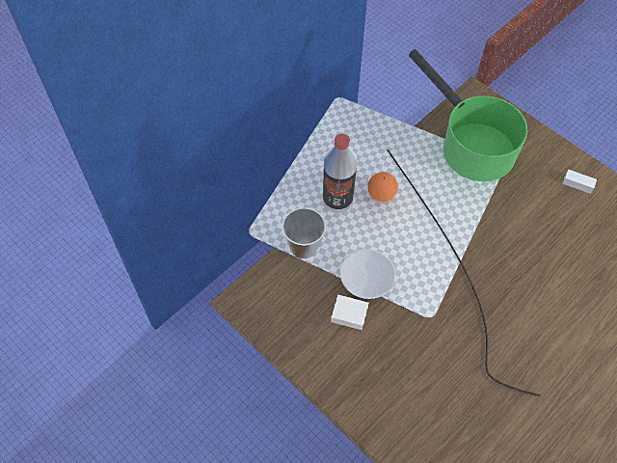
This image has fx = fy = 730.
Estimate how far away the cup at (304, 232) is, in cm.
147.4
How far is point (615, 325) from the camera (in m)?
1.458
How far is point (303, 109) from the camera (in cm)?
203.8
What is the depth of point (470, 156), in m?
1.568
